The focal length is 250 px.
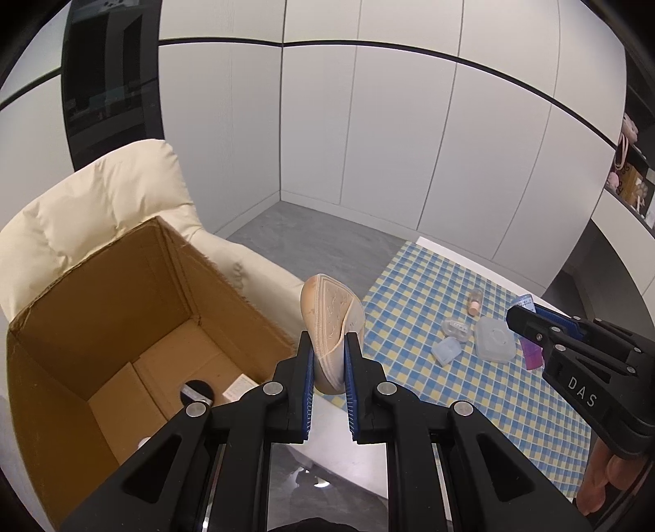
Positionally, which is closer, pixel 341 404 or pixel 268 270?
pixel 341 404

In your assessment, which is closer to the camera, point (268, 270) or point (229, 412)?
point (229, 412)

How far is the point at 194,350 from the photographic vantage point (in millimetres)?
372

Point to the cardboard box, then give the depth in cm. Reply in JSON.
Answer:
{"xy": [135, 295], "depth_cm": 29.2}

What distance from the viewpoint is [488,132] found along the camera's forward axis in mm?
803

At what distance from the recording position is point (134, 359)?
0.327 meters

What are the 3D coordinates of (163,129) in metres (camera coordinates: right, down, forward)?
(-0.600, -0.549, 0.667)

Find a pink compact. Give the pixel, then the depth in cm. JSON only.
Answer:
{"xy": [330, 327], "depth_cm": 11.2}

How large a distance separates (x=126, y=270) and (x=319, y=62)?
1.279m

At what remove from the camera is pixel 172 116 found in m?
0.666

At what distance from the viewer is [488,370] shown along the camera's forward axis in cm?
33.6

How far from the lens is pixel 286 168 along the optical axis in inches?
56.68

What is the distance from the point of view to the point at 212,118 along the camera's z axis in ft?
2.767

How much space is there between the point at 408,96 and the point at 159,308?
1210mm

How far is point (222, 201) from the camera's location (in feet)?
3.756

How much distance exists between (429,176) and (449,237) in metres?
0.352

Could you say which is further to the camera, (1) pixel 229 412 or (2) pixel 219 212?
(2) pixel 219 212

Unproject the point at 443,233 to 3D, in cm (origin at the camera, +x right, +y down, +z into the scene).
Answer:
(63.7, -23.3, 123.7)

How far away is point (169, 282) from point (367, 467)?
1.261 feet
